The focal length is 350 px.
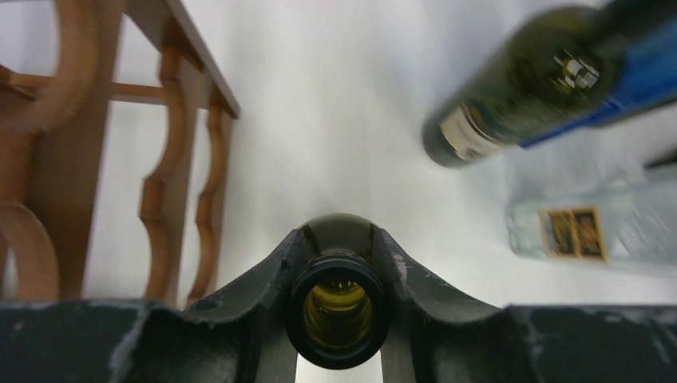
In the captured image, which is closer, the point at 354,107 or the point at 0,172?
the point at 0,172

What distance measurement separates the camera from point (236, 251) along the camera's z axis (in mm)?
367

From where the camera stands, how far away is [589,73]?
202 mm

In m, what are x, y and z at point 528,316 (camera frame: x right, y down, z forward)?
(0.018, 0.012, 0.033)

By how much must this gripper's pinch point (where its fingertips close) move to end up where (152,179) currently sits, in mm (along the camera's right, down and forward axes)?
(-122, -27, 72)

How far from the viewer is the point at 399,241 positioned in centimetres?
38.5

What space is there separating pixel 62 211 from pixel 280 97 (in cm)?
28.9

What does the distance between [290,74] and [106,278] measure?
29.2 centimetres

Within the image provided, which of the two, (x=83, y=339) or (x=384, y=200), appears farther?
(x=384, y=200)

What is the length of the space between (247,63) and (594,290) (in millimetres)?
481

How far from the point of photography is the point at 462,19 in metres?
0.424

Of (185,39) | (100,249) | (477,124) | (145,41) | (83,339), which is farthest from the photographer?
(145,41)

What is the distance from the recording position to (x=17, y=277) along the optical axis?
0.126 m

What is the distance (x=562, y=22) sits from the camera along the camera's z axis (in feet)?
0.652

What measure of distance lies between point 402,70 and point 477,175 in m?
0.152

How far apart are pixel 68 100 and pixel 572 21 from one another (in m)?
0.253

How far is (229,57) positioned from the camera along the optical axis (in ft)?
1.282

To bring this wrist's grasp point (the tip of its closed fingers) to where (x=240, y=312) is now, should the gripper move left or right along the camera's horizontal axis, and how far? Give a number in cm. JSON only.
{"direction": "left", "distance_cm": 1.7}

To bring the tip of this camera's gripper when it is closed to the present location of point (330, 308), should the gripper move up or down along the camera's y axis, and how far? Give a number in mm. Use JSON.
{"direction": "down", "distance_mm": 21}

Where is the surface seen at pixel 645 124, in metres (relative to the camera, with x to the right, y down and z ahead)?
(0.380, -0.087, 0.431)

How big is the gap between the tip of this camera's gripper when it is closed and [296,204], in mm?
235

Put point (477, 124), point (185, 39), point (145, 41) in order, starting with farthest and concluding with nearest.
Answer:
point (145, 41), point (477, 124), point (185, 39)

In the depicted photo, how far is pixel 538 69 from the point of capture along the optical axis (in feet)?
0.689

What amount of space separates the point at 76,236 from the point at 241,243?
0.235 meters

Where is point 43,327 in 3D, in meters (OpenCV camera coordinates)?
(-0.029, 0.013, 0.033)

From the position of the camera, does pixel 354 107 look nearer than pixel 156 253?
No

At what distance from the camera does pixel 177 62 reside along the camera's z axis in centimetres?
23.6
